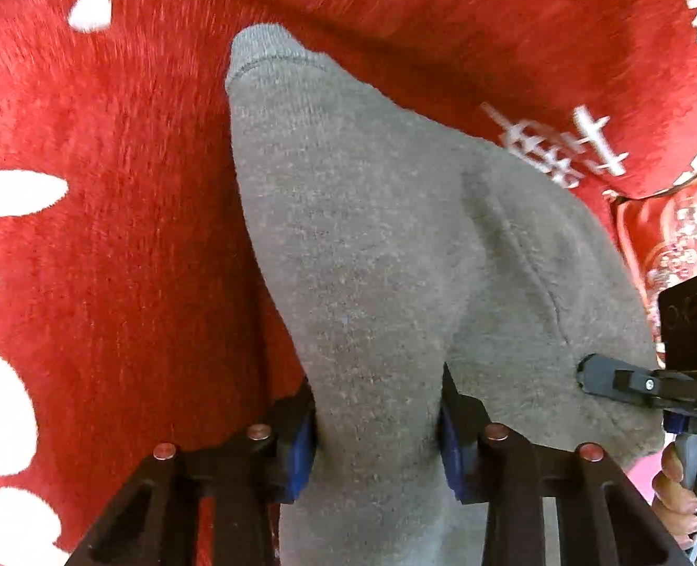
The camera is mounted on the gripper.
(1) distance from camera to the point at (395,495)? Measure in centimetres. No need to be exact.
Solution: 9 centimetres.
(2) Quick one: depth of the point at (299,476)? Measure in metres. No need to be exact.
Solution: 0.08 metres.
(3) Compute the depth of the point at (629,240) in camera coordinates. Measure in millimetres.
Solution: 354 millimetres.
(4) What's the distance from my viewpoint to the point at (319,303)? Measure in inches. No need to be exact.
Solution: 4 inches.
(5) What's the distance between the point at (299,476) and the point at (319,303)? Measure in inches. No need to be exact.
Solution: 2 inches.
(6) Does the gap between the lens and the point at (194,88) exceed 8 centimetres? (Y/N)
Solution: Y.
